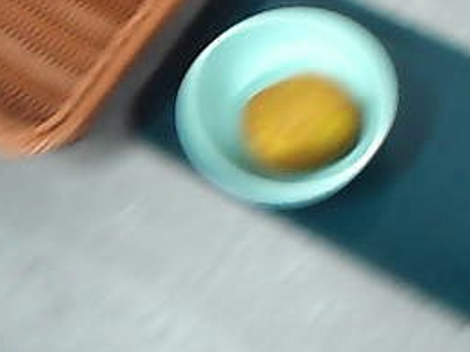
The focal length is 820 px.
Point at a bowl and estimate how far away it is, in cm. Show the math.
Location: (282, 42)
Edges: (220, 187), (353, 21)
Size in pixels = √((353 − 220)² + (187 − 21)²) = 213 px
Physical size ≈ 12.7 cm
Depth = focal length × physical size ÷ size in pixels = 820 × 12.7 ÷ 213 = 48.9 cm
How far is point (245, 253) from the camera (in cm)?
49.6
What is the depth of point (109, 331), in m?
0.483
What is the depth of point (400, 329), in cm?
47.0
